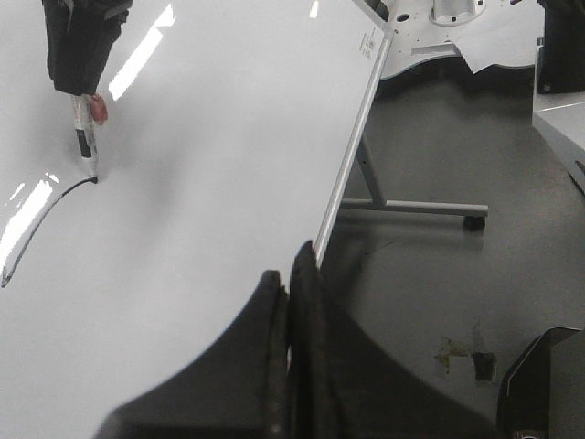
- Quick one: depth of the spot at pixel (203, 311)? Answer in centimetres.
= 46.0
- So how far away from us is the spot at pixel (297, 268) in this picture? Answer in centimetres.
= 12.0
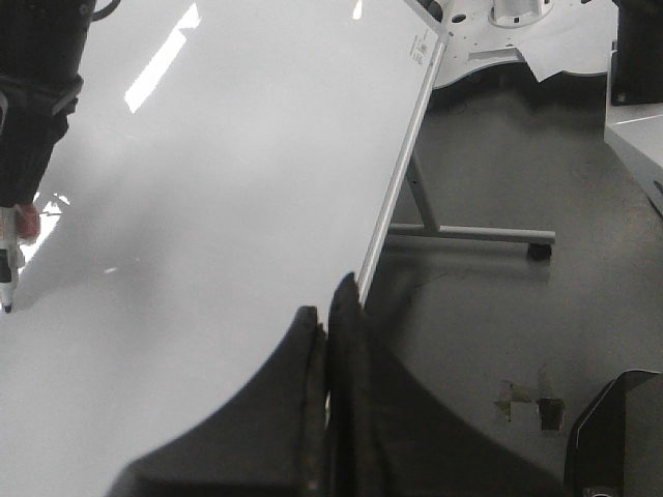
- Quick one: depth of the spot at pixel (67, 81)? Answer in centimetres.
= 29.5
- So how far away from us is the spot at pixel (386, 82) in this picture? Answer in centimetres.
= 68.8
